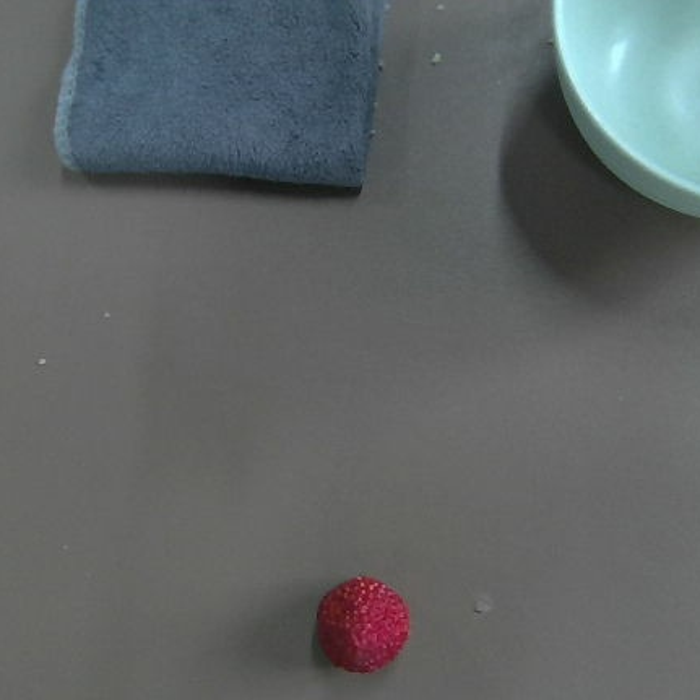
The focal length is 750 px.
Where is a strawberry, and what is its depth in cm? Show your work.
Pixel: (362, 616)
Edges: (362, 577), (362, 671)
Span in the image = 671 - 577 = 94 px
Actual span ≈ 3.0 cm
Distance from the camera = focal length * actual span / span in the image = 750 * 3.0 / 94 = 23.9 cm
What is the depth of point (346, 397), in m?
0.284
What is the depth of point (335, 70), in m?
0.289
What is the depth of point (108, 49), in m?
0.300
